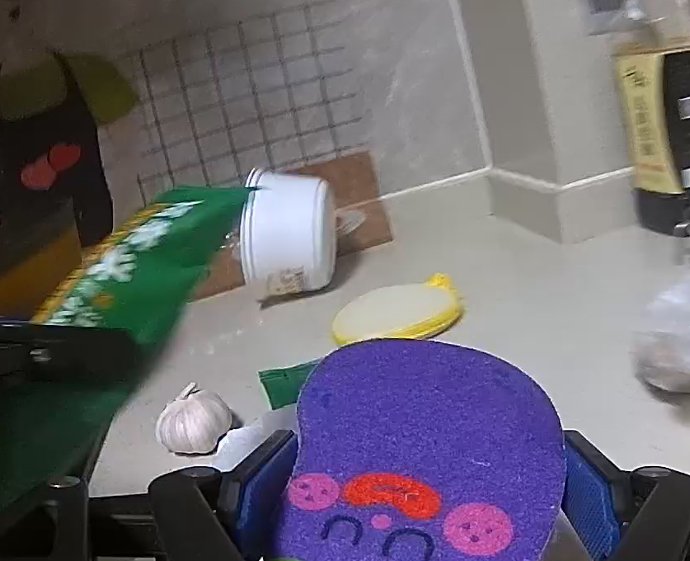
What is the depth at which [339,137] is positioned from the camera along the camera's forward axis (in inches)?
28.98

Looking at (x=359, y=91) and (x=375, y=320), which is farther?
(x=359, y=91)

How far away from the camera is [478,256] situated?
2.039ft

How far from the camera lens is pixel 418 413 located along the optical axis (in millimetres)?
121

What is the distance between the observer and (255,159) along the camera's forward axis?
0.728m

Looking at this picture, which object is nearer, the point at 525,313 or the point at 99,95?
the point at 525,313

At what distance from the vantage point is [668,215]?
1.729 ft

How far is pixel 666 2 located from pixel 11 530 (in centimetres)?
60.7

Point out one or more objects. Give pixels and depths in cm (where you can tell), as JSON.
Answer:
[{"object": "tipped white cup", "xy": [290, 241], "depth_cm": 59.8}, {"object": "garlic bulb", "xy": [195, 418], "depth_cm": 38.1}, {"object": "sauce bottle", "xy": [665, 134], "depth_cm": 49.5}, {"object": "purple cartoon-face sponge", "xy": [426, 439]}]

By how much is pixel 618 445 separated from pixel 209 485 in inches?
9.63

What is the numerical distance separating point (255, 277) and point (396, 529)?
1.724 feet

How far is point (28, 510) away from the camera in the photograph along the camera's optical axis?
80 mm

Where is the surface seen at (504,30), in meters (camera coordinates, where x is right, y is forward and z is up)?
(0.164, 0.602, 0.268)

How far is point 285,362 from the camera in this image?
1.632ft

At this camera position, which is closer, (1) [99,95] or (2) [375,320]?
(2) [375,320]

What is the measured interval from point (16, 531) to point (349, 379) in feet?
0.251

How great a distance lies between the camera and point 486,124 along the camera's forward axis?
741mm

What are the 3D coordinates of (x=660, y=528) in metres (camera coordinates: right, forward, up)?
(0.042, 0.070, -0.034)
